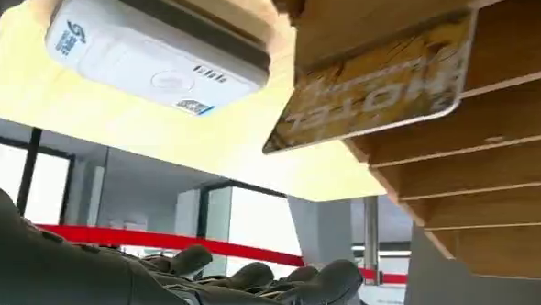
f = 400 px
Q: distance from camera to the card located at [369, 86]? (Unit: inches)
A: 4.0 in
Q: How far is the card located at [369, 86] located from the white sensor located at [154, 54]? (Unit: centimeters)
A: 16.2 cm
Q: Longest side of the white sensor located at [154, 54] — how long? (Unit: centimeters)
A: 12.3 cm
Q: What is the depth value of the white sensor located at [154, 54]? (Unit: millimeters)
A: 229 mm
